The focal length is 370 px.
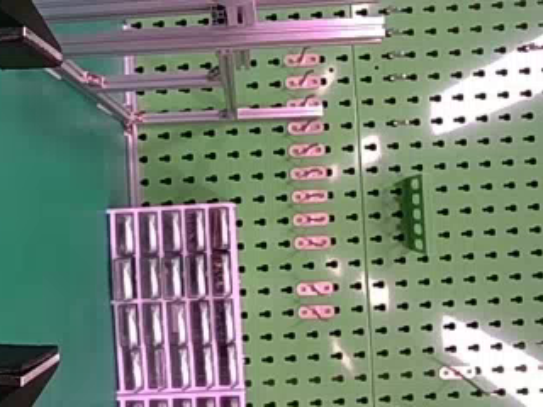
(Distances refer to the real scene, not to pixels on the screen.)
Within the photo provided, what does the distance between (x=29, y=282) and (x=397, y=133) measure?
2.423 feet

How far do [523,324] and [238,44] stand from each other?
843mm

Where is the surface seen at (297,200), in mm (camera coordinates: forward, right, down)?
(802, 55, -5)

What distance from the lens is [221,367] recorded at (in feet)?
2.08

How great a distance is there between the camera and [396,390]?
0.80 meters

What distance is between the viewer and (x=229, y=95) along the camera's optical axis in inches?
24.25

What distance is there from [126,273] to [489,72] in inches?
34.02

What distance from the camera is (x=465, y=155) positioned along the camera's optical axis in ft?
2.73

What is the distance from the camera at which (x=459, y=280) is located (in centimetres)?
82.1

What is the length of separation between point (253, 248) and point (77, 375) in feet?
1.35

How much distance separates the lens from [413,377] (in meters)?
0.80

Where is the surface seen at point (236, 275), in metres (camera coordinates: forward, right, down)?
(0.634, -0.062, 0.125)

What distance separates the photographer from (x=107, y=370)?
587 mm

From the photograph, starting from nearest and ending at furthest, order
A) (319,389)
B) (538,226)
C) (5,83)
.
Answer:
(5,83) → (319,389) → (538,226)

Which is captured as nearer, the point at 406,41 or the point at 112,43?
the point at 112,43

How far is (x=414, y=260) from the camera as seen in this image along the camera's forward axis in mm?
817

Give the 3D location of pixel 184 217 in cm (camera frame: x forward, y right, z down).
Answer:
(63.1, -15.3, 2.5)

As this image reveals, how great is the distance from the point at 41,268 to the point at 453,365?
32.26 inches

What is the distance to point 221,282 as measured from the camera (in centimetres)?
62.6

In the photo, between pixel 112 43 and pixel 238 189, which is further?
pixel 238 189

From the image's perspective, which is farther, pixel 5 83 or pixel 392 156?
pixel 392 156

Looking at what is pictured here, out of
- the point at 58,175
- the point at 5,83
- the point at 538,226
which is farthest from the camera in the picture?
the point at 538,226

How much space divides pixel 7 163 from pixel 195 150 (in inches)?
17.65
